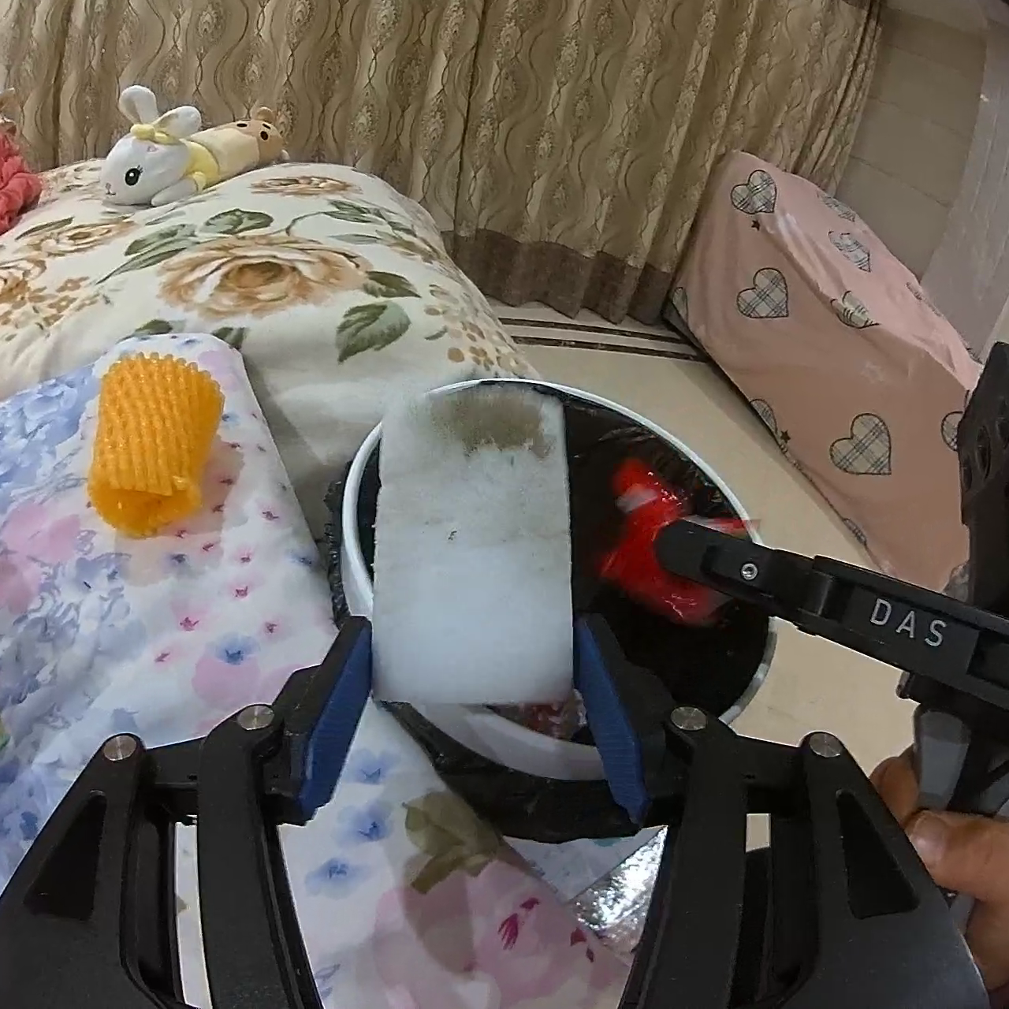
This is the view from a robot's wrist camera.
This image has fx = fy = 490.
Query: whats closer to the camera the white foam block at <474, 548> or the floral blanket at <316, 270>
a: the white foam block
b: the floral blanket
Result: a
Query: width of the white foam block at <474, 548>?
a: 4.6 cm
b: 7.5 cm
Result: a
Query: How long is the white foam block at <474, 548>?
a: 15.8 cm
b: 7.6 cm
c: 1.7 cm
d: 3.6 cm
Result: b
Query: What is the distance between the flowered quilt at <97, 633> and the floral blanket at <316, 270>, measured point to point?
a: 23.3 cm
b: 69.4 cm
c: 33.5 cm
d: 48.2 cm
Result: c
